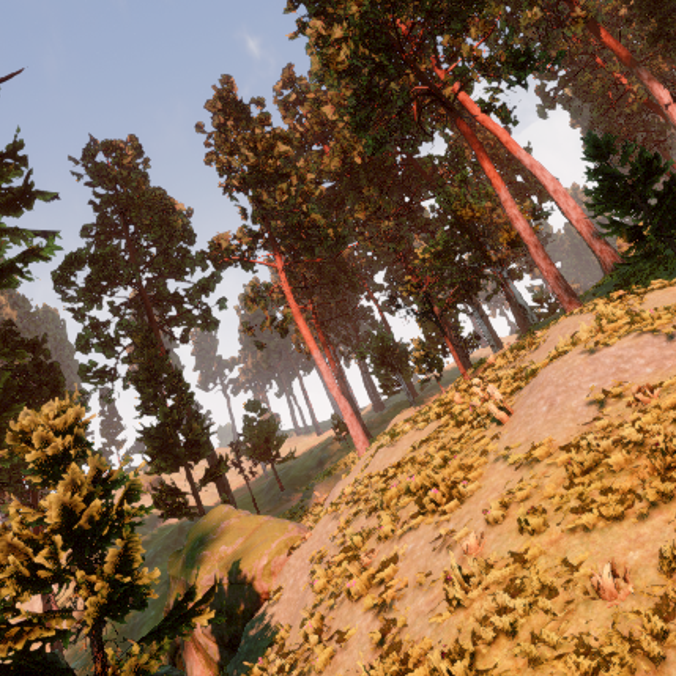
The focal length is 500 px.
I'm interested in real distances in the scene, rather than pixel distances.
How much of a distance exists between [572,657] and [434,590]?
109 inches

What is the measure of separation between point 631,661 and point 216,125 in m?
39.1

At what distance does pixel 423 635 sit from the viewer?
7.13 m

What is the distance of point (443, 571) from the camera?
24.0 feet

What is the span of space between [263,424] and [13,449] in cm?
3625

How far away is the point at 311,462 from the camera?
176ft

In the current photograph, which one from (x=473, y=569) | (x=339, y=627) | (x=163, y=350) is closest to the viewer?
(x=473, y=569)

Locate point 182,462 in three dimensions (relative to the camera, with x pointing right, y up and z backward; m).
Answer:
(-9.68, -7.45, -31.55)

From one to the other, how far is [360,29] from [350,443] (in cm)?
4025

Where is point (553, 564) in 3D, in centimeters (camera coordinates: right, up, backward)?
(252, -262, -640)

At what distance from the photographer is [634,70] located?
3777 centimetres

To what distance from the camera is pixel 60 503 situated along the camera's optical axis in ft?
34.4

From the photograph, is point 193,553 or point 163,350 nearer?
point 193,553

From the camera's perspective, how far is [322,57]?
22.9 metres

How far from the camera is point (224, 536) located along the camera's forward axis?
19.9m

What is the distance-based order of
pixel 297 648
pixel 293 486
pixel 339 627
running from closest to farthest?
pixel 339 627
pixel 297 648
pixel 293 486

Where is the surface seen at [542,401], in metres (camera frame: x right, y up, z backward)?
(3.84, -1.12, -9.92)

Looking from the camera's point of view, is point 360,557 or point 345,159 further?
point 345,159

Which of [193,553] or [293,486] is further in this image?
[293,486]

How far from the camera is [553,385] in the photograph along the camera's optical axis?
32.7ft

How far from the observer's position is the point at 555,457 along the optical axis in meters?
8.20

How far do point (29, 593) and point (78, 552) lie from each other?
4.08 ft

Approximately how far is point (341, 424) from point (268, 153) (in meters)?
27.4
